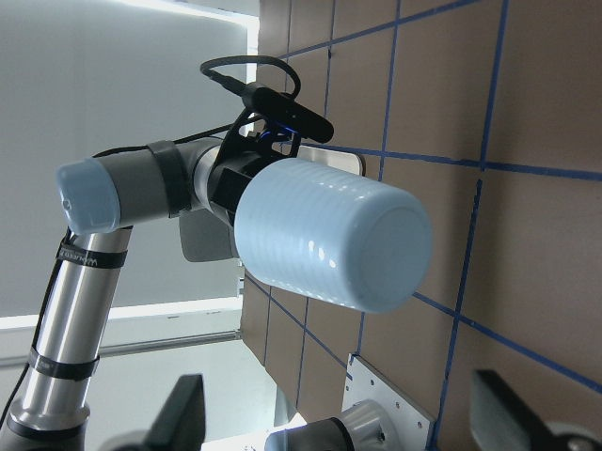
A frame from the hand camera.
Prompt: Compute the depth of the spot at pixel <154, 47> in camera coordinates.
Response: 224 centimeters

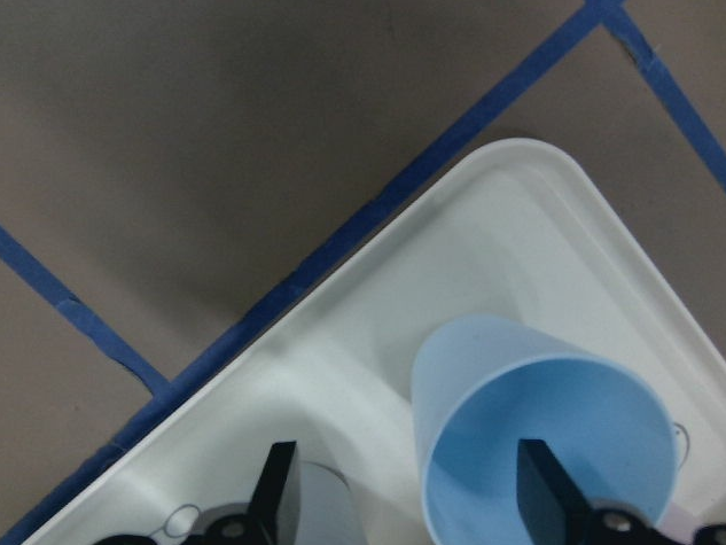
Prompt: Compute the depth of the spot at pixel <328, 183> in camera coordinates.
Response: 22 centimeters

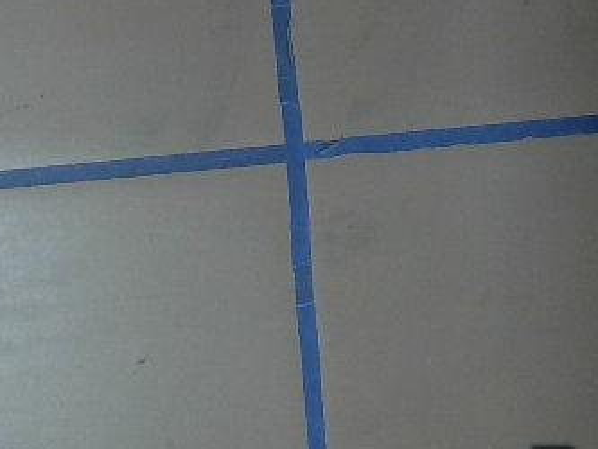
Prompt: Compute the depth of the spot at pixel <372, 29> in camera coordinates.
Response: 43 centimeters

